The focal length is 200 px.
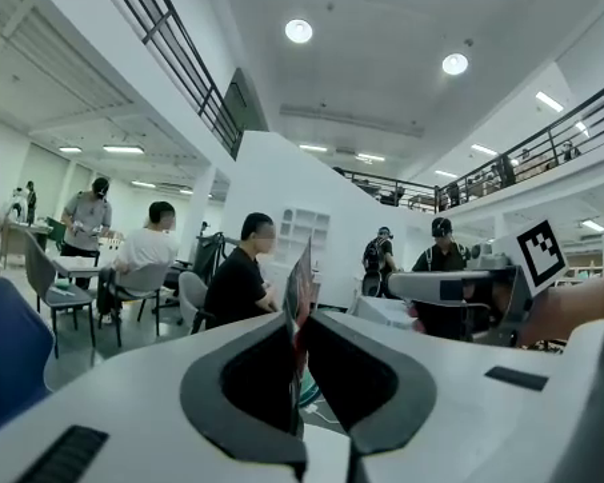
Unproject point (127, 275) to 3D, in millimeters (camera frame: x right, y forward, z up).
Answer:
(-1462, 1395, -328)

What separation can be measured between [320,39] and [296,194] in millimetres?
4058

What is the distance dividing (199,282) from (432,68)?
263.44 inches

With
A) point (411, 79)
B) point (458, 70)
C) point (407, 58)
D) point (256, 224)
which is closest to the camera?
point (256, 224)

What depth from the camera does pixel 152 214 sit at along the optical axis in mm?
1566

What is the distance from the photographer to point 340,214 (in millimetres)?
4378

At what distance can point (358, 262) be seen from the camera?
432.4 cm

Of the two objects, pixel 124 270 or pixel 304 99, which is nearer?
pixel 124 270

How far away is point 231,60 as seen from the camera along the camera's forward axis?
342.7 centimetres

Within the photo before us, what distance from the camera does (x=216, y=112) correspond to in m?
3.547

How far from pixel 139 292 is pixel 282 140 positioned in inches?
170.98

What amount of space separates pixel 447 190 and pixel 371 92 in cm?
404.7

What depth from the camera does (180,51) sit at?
76.15 inches

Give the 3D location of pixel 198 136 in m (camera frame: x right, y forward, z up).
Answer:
(-1.764, 2.882, 1.727)

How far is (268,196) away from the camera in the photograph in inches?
172.33

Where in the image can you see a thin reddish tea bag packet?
[302, 282]

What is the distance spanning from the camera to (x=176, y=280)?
2.327m

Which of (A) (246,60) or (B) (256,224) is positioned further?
(A) (246,60)
